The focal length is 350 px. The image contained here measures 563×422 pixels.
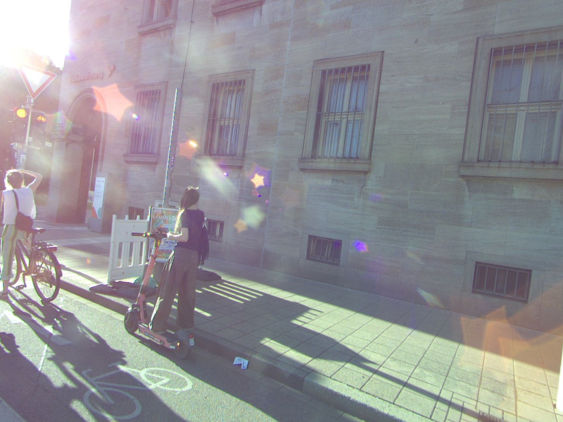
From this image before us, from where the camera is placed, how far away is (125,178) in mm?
11622

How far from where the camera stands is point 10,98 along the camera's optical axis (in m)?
39.2

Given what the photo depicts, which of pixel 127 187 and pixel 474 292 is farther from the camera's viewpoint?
pixel 127 187

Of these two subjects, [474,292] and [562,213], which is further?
[474,292]

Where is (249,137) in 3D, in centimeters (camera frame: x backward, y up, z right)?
(-891, 180, -81)

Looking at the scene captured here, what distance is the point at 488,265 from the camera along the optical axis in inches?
233

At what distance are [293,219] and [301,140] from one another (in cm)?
178

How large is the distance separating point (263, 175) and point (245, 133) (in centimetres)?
123

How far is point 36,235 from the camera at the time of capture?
4906mm

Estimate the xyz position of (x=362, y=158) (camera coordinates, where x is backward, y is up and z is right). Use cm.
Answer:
(-715, 105, 169)

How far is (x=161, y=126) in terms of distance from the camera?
1081 centimetres

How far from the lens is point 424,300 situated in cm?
628

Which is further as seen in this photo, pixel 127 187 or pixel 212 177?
pixel 127 187

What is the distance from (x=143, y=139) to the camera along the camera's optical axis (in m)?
11.3

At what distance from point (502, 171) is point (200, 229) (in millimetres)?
5024

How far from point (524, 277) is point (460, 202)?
1567 millimetres

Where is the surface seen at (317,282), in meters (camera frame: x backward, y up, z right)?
(-7.46, -1.49, 0.78)

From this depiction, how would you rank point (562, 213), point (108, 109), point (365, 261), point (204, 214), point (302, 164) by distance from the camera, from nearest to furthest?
1. point (204, 214)
2. point (562, 213)
3. point (365, 261)
4. point (302, 164)
5. point (108, 109)

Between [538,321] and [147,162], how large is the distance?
10412mm

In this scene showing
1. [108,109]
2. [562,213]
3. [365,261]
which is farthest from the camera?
[108,109]

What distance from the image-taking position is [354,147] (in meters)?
7.64

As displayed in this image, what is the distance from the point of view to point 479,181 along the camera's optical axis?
19.7 ft

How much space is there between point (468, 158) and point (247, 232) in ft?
16.8
